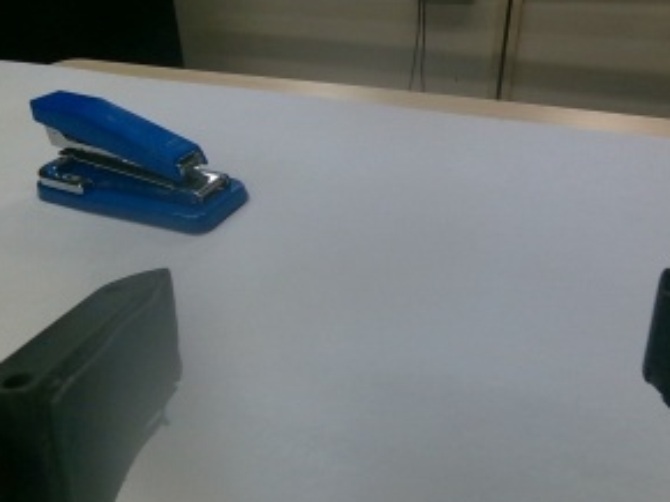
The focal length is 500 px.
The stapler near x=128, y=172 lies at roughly 290 mm from the camera.
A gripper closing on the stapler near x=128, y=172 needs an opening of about 58 mm.
